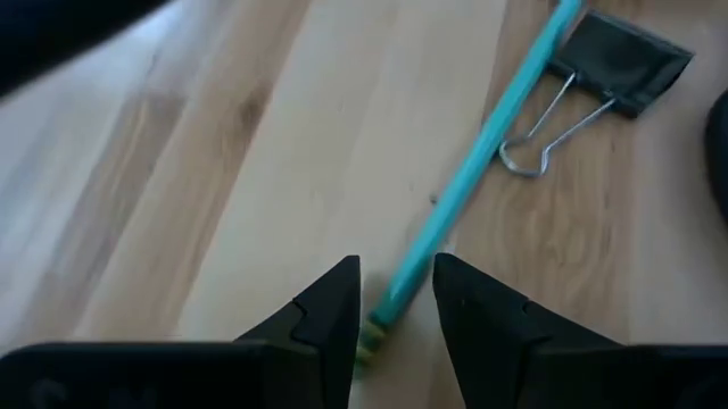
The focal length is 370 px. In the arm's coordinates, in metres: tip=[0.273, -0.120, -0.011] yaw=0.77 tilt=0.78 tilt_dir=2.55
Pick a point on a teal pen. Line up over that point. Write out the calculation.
Teal pen: at (411, 274)
Going straight down, the gripper lands at: (402, 274)
Error right in the image ≈ 0.003 m
Error up in the image ≈ 0.000 m
Image right, in the arm's axes = (cos(yaw), sin(yaw)) = (cos(0.77), sin(0.77)) = (0.718, 0.696)
Image up, in the arm's axes = (-sin(yaw), cos(yaw)) = (-0.696, 0.718)
Move = error right × image right + error up × image up = 0.003 × (0.718, 0.696) + 0.000 × (-0.696, 0.718) = (0.002, 0.002) m
New position = tip + move = (0.273, -0.120) + (0.002, 0.002) = (0.275, -0.118) m
Distance to move = √(0.002² + 0.002²) = 0.003 m
Lined up before moving (within 0.02 m)? 0.003 < 0.02, so yes
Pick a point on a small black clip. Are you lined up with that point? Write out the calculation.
Small black clip: at (620, 63)
Going straight down, the gripper lands at: (402, 274)
Error right in the image ≈ 0.072 m
Error up in the image ≈ 0.060 m
Image right, in the arm's axes = (cos(yaw), sin(yaw)) = (cos(0.77), sin(0.77)) = (0.718, 0.696)
Image up, in the arm's axes = (-sin(yaw), cos(yaw)) = (-0.696, 0.718)
Move = error right × image right + error up × image up = 0.072 × (0.718, 0.696) + 0.060 × (-0.696, 0.718) = (0.010, 0.093) m
New position = tip + move = (0.273, -0.120) + (0.010, 0.093) = (0.283, -0.027) m
Distance to move = √(0.010² + 0.093²) = 0.094 m
Lined up (within 0.02 m)? 0.094 ≥ 0.02, so no
